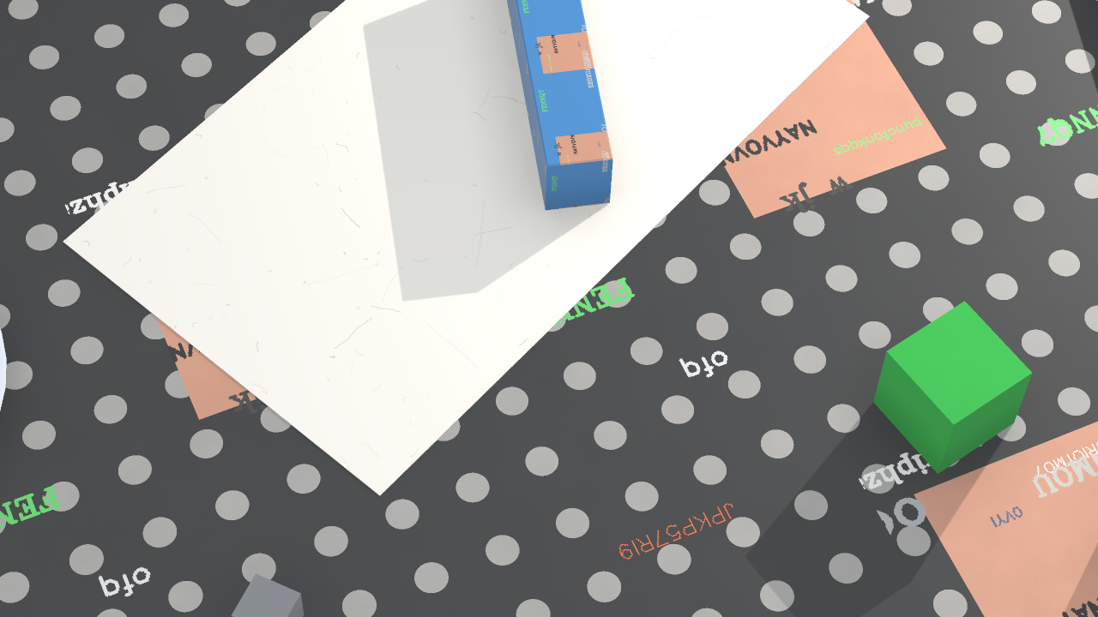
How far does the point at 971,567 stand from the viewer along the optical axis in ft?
4.431

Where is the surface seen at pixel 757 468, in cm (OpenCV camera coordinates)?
(11.4, 8.8, 138.0)

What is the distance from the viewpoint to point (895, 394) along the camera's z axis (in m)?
1.375

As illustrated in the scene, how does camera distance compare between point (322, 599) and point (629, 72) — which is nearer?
point (322, 599)

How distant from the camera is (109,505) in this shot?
1.360 metres

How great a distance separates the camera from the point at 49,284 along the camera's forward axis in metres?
1.433

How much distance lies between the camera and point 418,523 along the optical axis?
1.358 metres

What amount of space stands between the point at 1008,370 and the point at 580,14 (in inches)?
13.19

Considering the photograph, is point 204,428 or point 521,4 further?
point 521,4

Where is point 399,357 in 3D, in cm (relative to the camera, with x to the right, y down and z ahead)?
(-8.4, 2.8, 141.1)

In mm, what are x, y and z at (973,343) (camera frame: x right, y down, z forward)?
(229, 19, 1360)

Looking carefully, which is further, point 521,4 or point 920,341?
point 521,4

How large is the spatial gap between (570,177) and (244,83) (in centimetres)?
21.5

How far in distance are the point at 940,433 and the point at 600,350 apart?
0.197 meters

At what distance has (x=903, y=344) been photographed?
1.358 metres

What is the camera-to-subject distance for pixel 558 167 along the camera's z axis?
1429mm

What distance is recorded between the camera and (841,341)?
4.670 ft

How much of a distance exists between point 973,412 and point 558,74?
31.6 cm

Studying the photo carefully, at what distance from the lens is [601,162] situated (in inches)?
56.35

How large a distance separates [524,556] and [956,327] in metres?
0.265

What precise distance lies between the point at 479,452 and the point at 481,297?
9.9 cm
